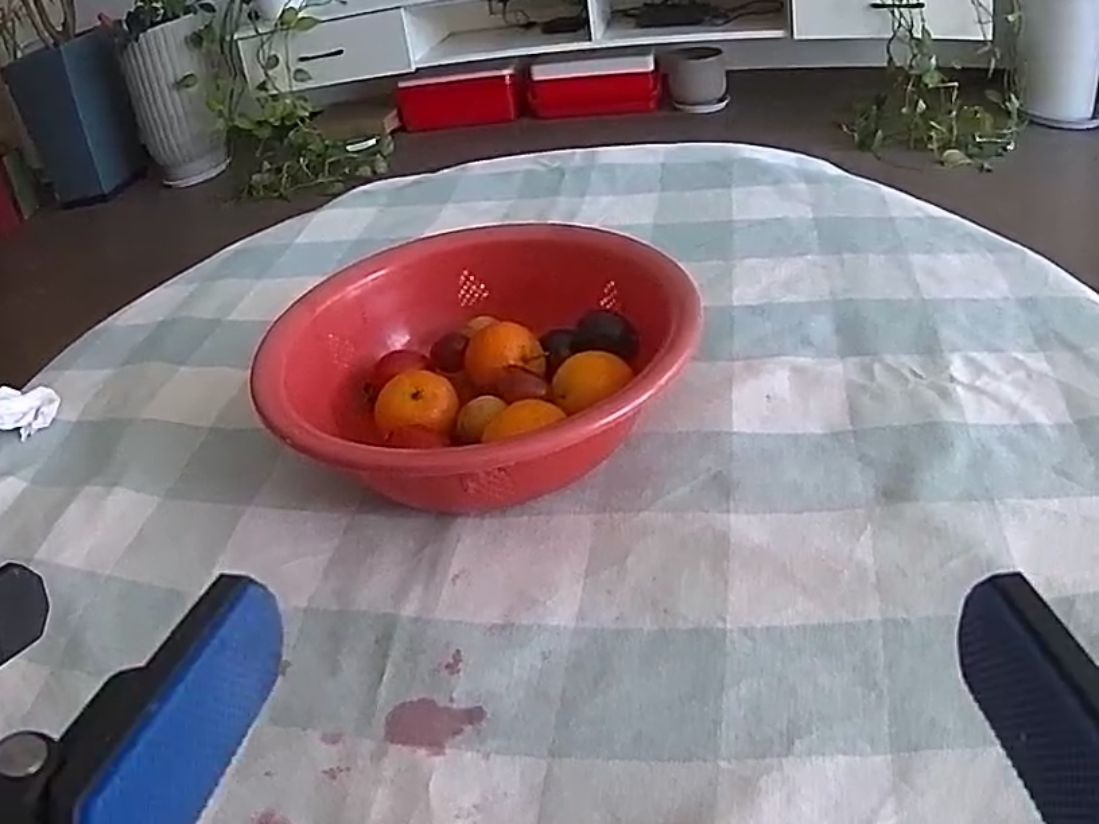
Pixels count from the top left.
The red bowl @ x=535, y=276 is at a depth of 430 mm.
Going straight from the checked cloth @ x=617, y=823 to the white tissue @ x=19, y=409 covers 414 mm.
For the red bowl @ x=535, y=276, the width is 182 mm.
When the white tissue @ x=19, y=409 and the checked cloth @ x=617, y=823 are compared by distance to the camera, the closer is the checked cloth.
